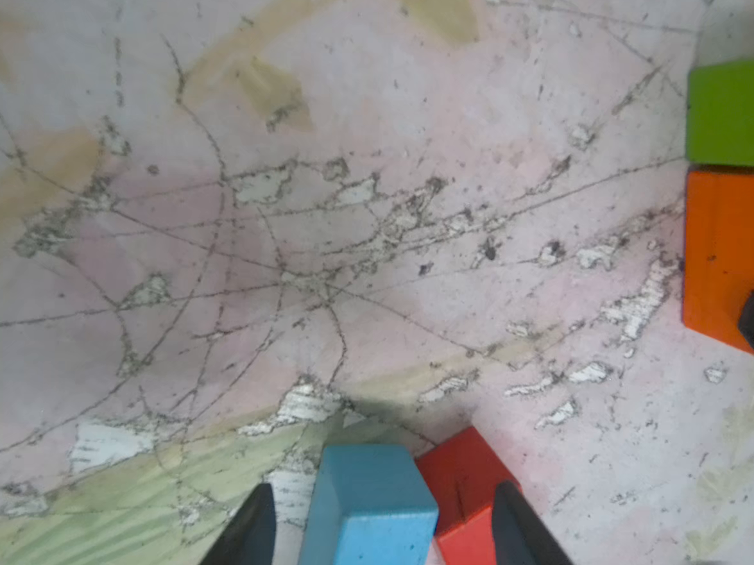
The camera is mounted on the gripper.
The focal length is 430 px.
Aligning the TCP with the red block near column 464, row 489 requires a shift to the right.
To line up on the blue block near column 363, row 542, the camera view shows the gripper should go down.
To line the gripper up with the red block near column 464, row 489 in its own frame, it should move 2 cm to the right and 3 cm down.
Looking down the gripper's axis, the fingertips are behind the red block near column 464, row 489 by 3 cm.
